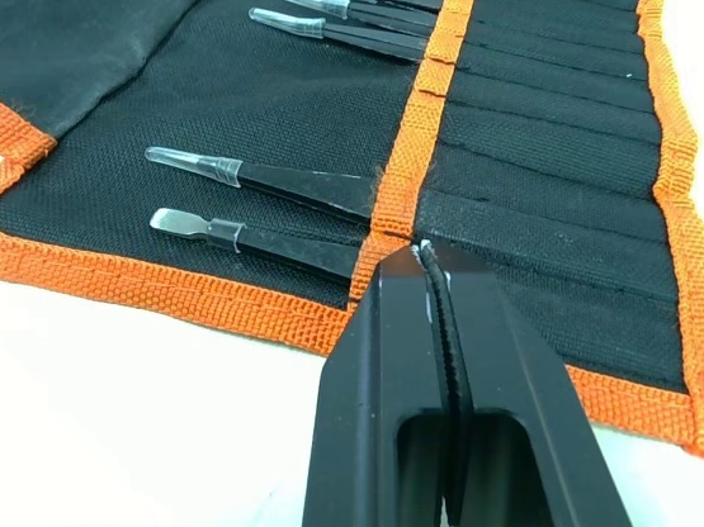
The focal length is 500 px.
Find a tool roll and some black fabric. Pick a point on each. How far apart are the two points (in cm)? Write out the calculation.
Tool roll: pixel (532, 146), depth ≈ 12.2 cm
Black fabric: pixel (543, 174), depth ≈ 11.9 cm
Offset across the image ≈ 0.7 cm
Depth offset = 12.2 − 11.9 = 0.3 cm
Total distance = √(offset across the image² + depth offset²) = √(0.7² + 0.3²) = 0.8 cm
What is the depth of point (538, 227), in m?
0.109
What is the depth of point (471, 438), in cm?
5.9
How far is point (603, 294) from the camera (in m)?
0.101
